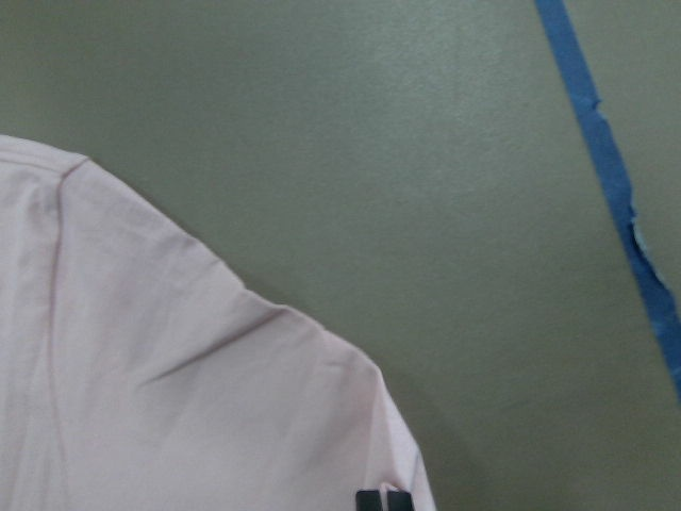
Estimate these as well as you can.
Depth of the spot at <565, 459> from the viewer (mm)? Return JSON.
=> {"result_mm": 167}
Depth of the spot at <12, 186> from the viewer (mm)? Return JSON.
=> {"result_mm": 212}
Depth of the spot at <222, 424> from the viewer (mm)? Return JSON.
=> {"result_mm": 186}
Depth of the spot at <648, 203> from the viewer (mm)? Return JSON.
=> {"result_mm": 173}
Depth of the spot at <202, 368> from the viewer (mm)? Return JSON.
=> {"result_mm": 190}
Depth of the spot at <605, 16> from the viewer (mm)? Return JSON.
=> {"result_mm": 184}
